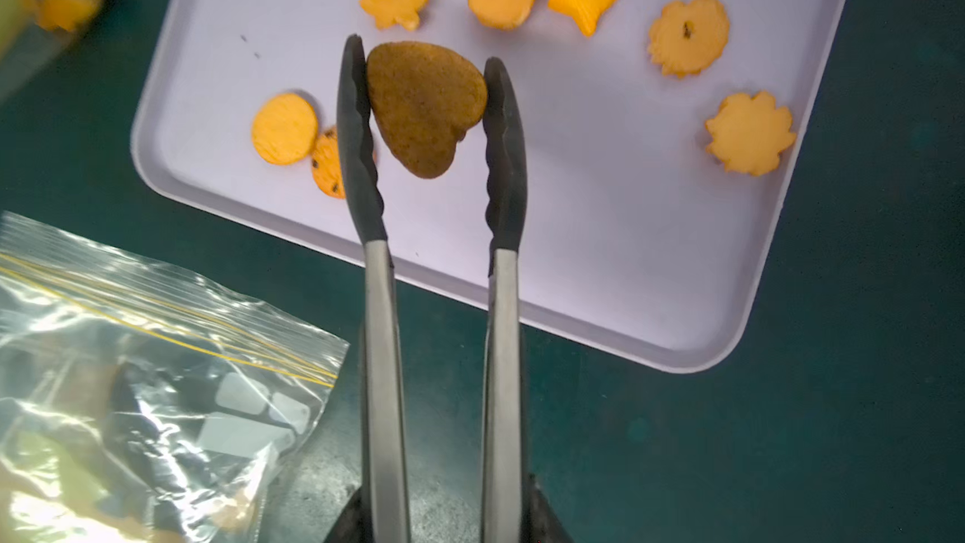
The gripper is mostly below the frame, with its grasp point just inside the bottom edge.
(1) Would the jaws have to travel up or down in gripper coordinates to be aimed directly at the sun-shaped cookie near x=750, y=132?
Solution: Up
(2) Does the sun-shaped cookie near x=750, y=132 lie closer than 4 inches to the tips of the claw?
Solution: No
